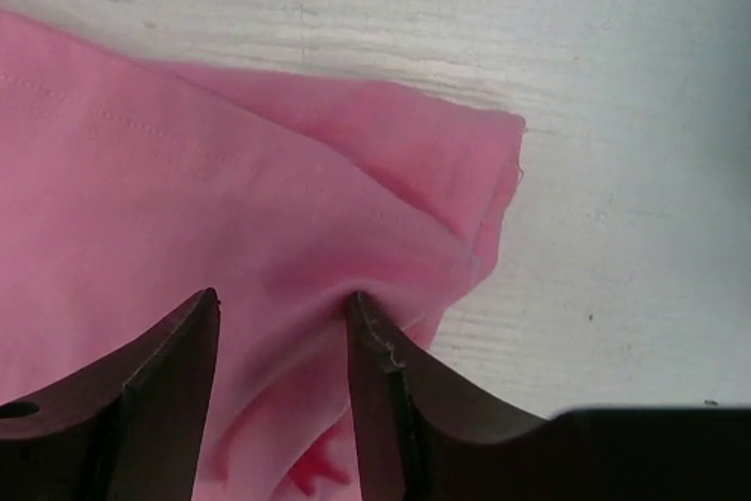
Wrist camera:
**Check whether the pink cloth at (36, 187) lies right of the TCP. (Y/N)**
N

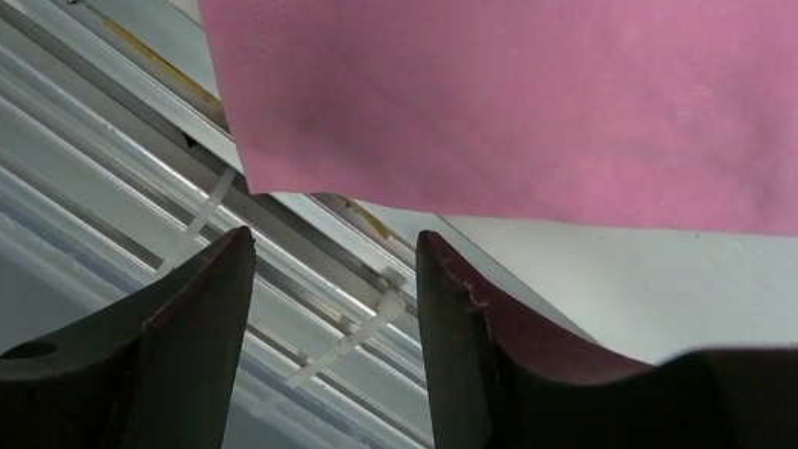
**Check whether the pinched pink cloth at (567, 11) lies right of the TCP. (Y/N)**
Y

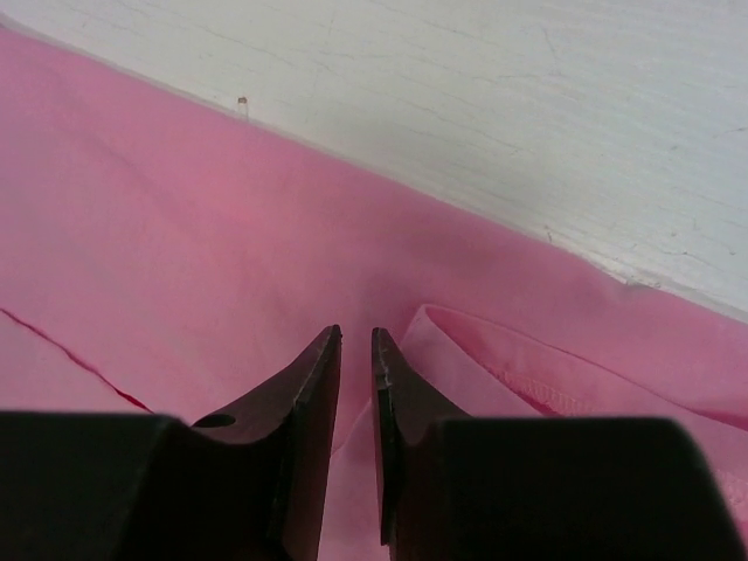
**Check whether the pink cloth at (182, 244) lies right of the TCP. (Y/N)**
N

